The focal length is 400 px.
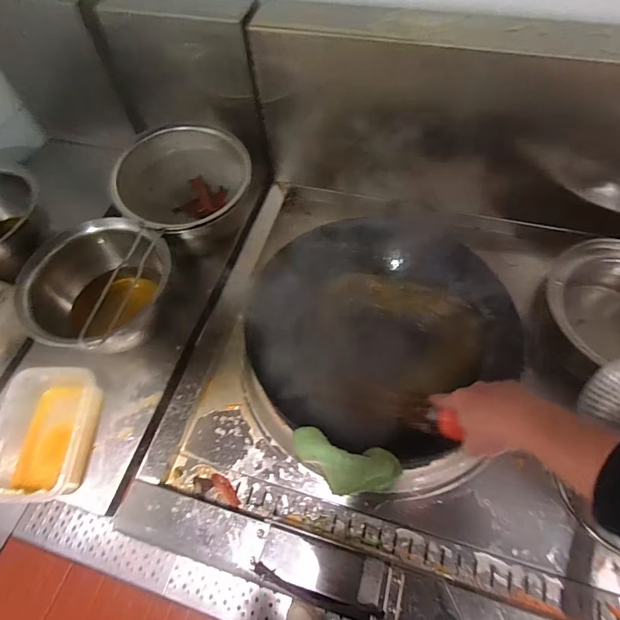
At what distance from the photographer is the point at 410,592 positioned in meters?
0.582

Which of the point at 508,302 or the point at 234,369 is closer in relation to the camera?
the point at 508,302

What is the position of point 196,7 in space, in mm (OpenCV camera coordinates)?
(-230, -614, 821)

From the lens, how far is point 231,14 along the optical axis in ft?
2.700

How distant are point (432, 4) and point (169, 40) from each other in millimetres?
549

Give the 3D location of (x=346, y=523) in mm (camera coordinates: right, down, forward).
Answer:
(61, 352, 665)

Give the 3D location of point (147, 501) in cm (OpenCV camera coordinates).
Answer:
(-26.6, 31.3, 66.0)

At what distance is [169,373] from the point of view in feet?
2.615

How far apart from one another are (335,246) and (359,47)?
0.385 metres

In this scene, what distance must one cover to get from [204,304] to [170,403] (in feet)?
0.728

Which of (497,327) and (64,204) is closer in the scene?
(497,327)

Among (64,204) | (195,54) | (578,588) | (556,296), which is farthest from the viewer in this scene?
(64,204)

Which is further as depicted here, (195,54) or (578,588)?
(195,54)

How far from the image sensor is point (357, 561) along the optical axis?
579mm

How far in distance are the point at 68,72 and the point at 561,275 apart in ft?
4.353

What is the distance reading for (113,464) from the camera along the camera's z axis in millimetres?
691

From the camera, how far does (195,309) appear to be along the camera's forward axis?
0.851 meters

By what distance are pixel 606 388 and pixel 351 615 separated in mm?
538

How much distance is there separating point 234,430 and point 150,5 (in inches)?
33.98

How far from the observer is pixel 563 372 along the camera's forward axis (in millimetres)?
761

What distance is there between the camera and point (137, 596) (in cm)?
129.7

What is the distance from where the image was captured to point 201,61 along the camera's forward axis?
893mm

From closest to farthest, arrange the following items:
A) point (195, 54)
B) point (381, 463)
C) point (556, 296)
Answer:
point (381, 463) → point (556, 296) → point (195, 54)
